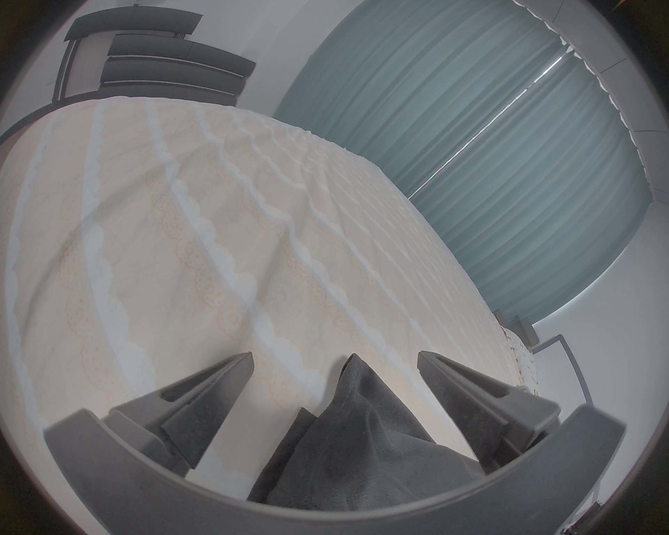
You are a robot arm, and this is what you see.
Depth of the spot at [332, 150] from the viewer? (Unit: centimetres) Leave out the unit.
55.1
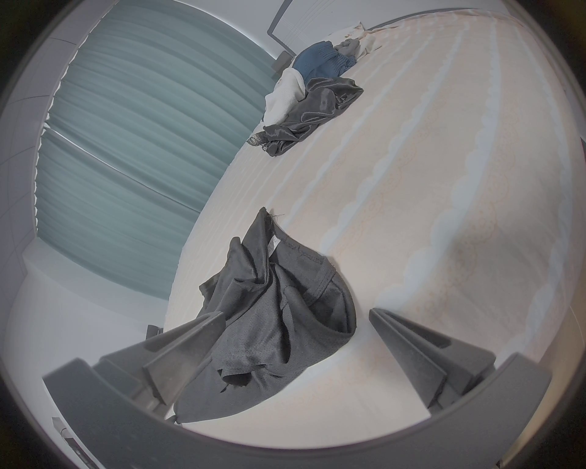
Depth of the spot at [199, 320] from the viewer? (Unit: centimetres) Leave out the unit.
7.0
